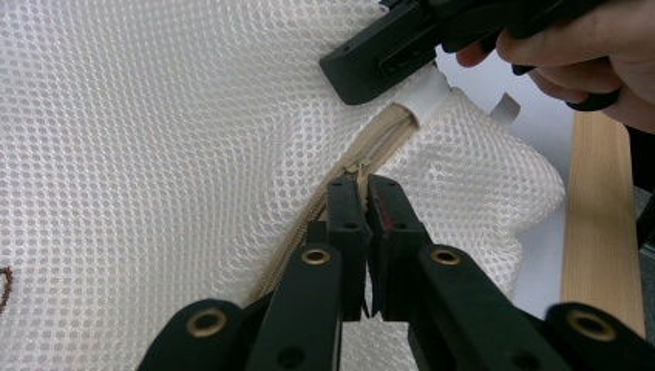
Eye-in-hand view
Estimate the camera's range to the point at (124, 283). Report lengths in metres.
0.148 metres
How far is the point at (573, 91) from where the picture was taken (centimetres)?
16.8 centimetres
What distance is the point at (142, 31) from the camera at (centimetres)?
17.1 centimetres
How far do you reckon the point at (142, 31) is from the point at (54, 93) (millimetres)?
57 millimetres
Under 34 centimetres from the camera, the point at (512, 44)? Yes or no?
Yes
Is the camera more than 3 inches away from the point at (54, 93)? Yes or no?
Yes
